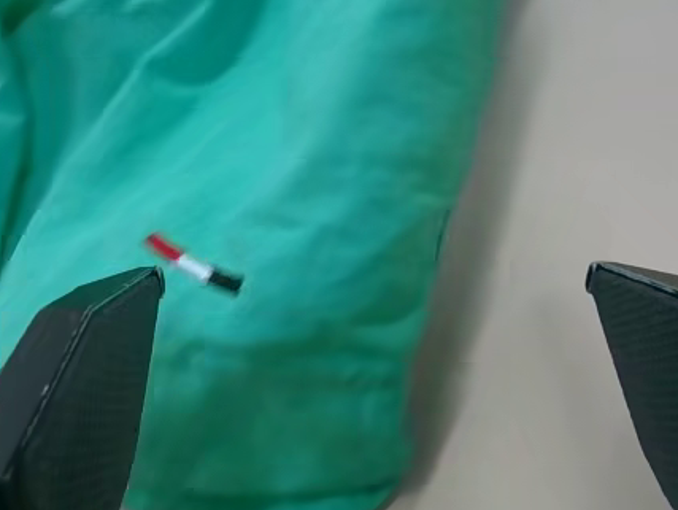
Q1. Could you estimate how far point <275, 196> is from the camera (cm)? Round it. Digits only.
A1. 11

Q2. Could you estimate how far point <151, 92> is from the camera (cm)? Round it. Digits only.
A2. 19

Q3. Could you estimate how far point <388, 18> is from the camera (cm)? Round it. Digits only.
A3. 14

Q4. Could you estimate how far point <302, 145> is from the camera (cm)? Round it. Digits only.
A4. 12

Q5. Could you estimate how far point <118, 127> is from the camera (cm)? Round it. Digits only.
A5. 19

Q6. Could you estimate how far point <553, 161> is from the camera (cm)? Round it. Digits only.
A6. 15

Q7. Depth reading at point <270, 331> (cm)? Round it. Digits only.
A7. 12

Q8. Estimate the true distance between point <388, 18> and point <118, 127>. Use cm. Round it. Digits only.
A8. 9

